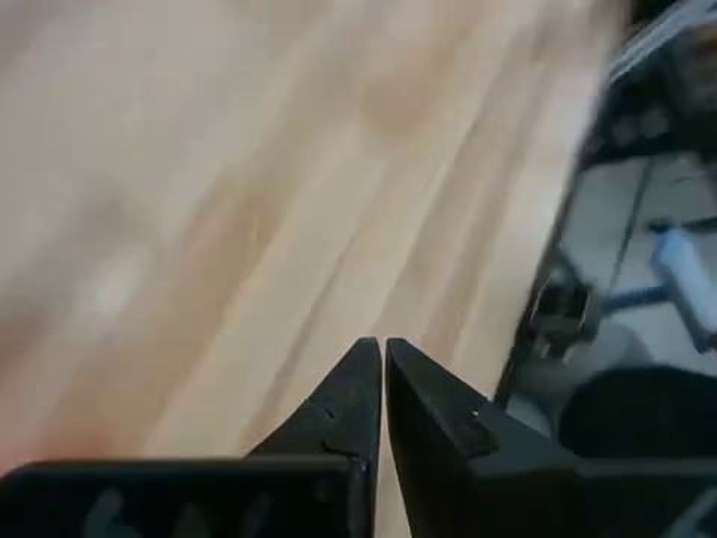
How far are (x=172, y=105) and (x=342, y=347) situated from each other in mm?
171

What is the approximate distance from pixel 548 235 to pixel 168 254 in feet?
1.216

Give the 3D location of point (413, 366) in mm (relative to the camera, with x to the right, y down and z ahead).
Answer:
(10, 18, 89)

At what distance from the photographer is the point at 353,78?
32.9cm

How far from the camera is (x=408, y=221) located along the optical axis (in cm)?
35.5

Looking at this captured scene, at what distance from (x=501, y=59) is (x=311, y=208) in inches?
10.87

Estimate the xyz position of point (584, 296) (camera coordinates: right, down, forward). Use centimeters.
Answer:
(18.3, 2.2, 39.8)

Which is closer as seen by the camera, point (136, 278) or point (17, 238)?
point (17, 238)

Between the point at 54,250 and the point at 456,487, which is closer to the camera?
the point at 456,487

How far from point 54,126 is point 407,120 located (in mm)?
233

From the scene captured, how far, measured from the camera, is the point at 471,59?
424 mm

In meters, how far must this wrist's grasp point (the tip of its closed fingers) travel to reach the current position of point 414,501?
0.035

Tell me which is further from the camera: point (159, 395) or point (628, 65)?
point (628, 65)

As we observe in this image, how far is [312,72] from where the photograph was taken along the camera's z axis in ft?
1.008

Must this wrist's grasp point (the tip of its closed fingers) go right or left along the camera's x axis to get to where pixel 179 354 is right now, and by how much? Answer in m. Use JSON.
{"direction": "left", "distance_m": 0.096}

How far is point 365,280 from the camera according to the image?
0.324 metres

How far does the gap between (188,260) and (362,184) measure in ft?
0.433

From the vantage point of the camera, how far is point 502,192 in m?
0.436

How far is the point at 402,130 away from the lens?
35.7 centimetres

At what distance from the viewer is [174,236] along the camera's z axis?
0.243 metres

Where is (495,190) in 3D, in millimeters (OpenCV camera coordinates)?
(119, -69, 429)

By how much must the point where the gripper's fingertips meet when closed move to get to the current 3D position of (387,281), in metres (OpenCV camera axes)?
(0.014, -0.011, 0.228)

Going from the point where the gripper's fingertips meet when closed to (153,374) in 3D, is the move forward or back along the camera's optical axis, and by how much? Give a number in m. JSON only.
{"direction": "forward", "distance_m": 0.121}

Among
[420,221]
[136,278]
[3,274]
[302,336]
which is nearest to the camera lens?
[3,274]

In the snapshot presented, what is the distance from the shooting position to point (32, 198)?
203 mm

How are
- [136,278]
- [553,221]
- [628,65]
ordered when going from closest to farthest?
[136,278], [553,221], [628,65]

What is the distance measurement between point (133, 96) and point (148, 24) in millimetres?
40
